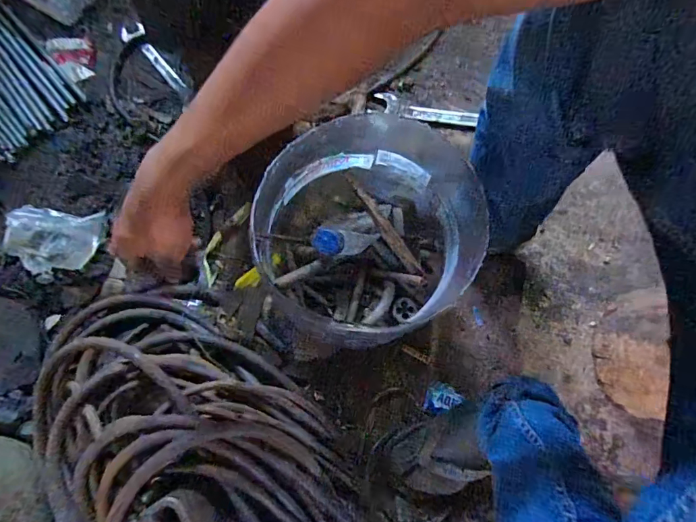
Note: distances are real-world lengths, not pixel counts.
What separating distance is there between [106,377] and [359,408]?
346 mm

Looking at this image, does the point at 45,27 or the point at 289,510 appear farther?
the point at 45,27

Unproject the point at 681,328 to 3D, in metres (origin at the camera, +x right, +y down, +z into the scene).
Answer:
(0.241, 0.048, 0.306)

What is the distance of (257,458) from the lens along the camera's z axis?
0.530m

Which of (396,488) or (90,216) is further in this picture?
(90,216)

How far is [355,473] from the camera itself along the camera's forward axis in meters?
0.600

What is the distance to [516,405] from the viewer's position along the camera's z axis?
511 millimetres

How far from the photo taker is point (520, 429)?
0.470 meters

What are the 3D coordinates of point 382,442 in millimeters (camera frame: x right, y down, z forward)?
(49, 261, 611)

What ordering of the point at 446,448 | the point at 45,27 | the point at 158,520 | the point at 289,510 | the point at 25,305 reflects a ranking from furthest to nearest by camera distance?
the point at 45,27 → the point at 25,305 → the point at 446,448 → the point at 289,510 → the point at 158,520

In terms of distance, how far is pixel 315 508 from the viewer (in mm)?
568

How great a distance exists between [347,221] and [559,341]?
39.1 centimetres

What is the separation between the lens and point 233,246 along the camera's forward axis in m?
0.712

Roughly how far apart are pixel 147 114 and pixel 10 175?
0.850ft

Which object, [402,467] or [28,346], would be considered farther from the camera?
[28,346]

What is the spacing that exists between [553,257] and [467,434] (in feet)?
1.059

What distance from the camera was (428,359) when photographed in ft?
2.221

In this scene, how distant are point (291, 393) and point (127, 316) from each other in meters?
0.274

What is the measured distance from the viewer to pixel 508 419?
1.631 ft

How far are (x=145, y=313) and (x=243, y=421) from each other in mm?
240

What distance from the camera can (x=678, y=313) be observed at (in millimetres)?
309

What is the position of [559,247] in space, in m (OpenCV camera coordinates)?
(0.357, -0.023, 0.715)

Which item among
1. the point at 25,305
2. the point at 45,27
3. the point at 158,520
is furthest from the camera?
the point at 45,27
